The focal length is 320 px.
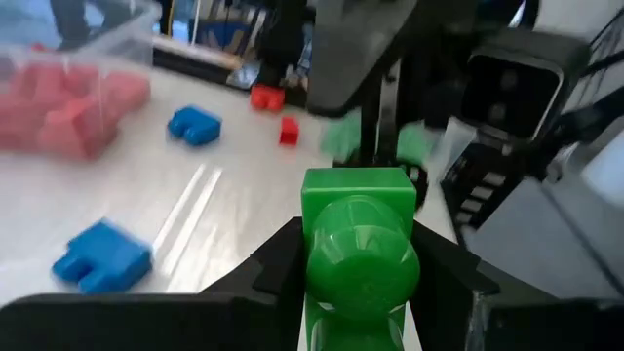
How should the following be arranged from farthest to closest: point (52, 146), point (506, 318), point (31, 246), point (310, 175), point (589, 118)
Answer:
1. point (589, 118)
2. point (52, 146)
3. point (31, 246)
4. point (310, 175)
5. point (506, 318)

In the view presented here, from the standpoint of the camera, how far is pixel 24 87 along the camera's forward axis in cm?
32.9

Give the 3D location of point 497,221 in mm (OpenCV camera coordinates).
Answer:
(1243, 292, 2128)

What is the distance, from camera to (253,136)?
55.1cm

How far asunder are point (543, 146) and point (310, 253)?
0.810 m

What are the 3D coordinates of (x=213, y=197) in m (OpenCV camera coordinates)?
(-0.135, 0.025, 0.419)

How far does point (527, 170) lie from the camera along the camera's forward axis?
71.4 cm

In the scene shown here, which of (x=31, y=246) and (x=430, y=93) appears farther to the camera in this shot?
(x=31, y=246)

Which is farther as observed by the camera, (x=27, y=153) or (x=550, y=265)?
(x=550, y=265)

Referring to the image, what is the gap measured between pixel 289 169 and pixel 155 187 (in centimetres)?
19.5

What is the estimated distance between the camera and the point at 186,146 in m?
0.484

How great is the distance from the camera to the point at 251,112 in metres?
0.609

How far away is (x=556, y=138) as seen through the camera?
683mm

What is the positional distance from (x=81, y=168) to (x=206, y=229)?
7.28 inches

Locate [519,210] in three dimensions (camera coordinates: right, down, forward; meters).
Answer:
(1.524, 0.233, 2.334)

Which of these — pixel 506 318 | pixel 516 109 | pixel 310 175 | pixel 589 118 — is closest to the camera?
pixel 506 318

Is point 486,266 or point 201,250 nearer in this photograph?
point 486,266

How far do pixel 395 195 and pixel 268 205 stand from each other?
1.185 feet

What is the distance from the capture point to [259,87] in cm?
63.1

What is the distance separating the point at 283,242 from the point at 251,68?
701mm

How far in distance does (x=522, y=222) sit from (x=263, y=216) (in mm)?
2363

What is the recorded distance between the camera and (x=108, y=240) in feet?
0.982

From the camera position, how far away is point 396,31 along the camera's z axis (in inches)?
3.97
